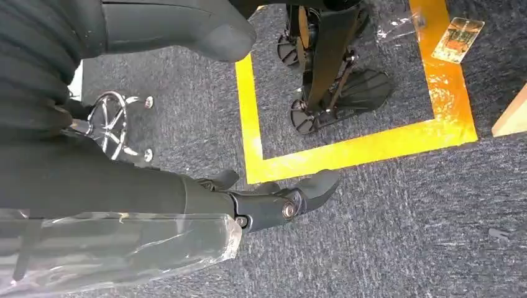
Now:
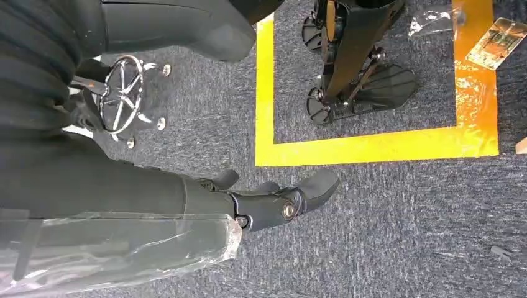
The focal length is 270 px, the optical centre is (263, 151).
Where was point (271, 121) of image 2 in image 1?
[258, 138]
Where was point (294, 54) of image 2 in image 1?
[272, 72]
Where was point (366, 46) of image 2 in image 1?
[340, 49]
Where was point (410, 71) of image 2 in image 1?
[383, 73]
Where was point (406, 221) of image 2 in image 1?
[403, 217]
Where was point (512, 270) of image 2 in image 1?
[512, 250]
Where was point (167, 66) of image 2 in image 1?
[149, 98]
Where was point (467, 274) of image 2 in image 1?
[471, 261]
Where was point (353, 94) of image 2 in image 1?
[333, 101]
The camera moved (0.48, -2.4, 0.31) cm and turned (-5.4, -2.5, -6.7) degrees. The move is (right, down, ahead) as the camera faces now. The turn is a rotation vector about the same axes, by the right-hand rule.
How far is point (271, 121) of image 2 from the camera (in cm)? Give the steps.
In image 1: (258, 138)
Lens distortion: small
Corrected for the turn = (258, 138) rotated by (5.4, 2.5, 6.7) degrees = (273, 113)
Parallax in y = 113 - 121 = -8 px, too small to triangulate
Depth ~ 72.6 cm
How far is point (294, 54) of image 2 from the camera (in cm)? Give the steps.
In image 1: (272, 72)
Lens distortion: small
Corrected for the turn = (272, 72) rotated by (5.4, 2.5, 6.7) degrees = (295, 46)
Parallax in y = 46 - 54 = -8 px, too small to triangulate
Depth ~ 71.1 cm
